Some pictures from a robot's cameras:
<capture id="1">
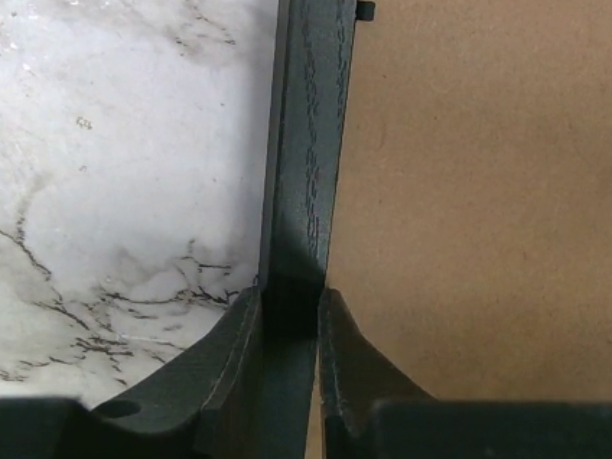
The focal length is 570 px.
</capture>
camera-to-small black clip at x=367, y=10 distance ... 0.13m
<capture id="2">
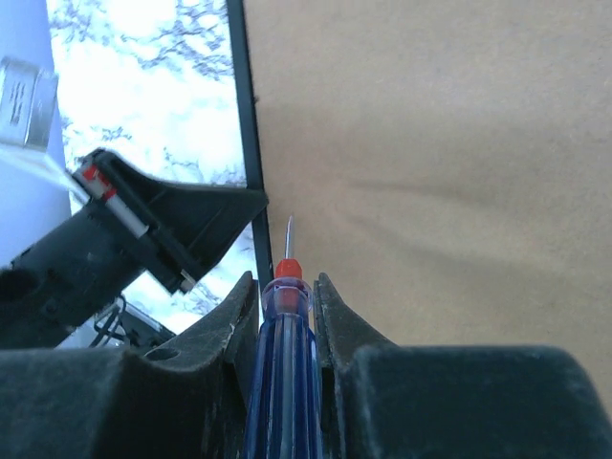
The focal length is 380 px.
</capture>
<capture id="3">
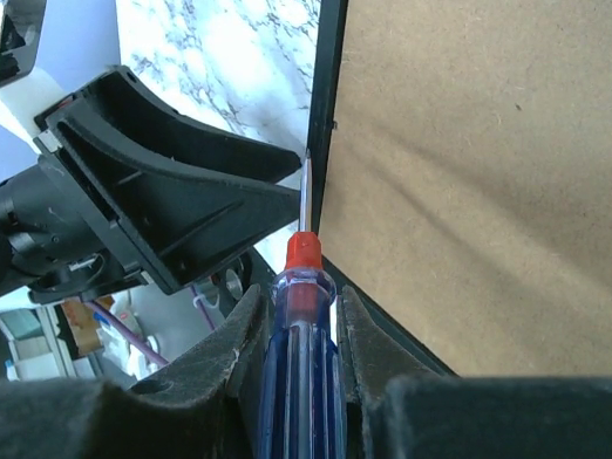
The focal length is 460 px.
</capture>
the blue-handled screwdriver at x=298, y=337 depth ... 0.11m
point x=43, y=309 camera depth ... 2.43m
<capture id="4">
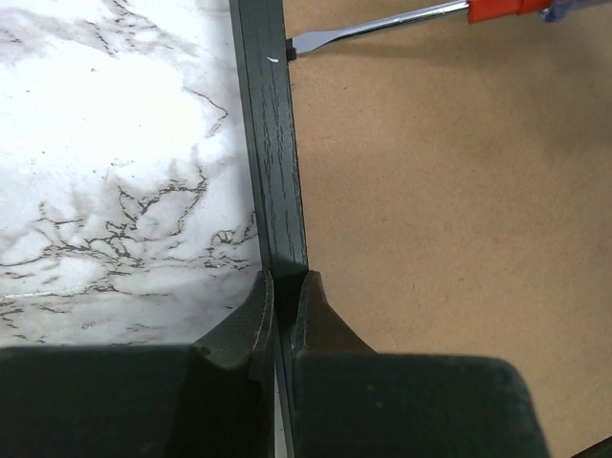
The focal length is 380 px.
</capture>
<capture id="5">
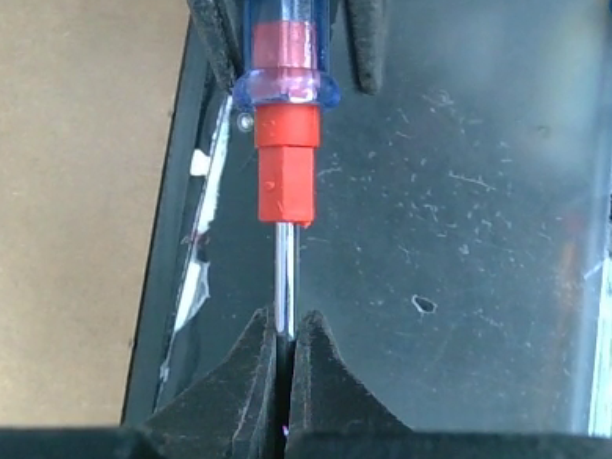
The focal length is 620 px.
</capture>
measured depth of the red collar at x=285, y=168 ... 0.12m
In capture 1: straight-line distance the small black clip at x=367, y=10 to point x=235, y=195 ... 0.06m
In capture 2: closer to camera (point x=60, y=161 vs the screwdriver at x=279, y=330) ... The screwdriver at x=279, y=330
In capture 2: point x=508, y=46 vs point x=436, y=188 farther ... Point x=436, y=188
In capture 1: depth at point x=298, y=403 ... 0.16m
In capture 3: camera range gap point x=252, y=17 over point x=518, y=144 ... 0.14m
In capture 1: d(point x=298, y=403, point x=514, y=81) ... 0.10m
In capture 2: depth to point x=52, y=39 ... 0.48m
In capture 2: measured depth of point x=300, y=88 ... 0.26m
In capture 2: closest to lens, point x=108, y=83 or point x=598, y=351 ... Point x=598, y=351
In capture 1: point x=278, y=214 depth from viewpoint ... 0.14m
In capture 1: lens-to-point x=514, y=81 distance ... 0.14m
